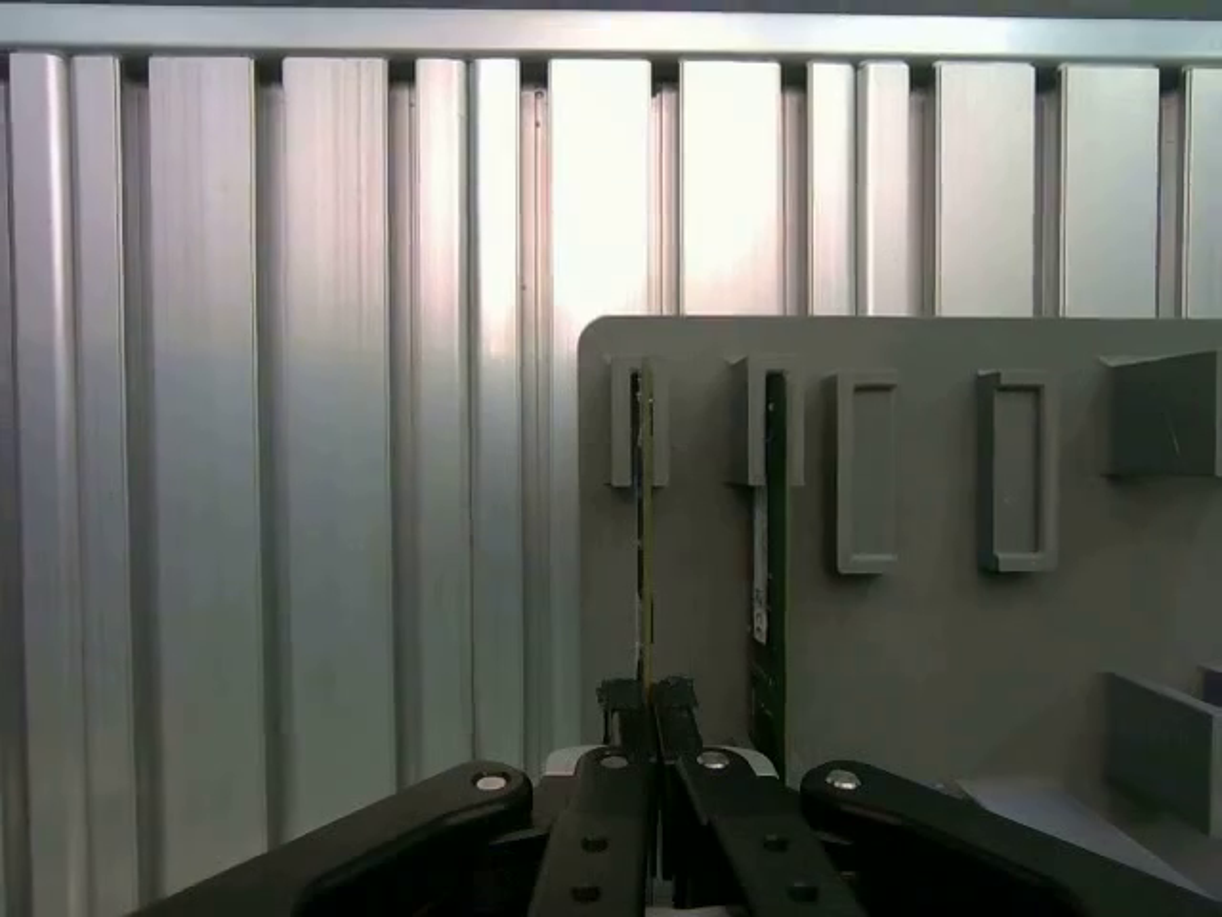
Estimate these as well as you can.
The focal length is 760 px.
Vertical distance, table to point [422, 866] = 14.2 centimeters
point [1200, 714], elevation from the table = 4.1 centimeters
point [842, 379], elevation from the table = 1.9 centimeters
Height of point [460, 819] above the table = 13.9 centimeters
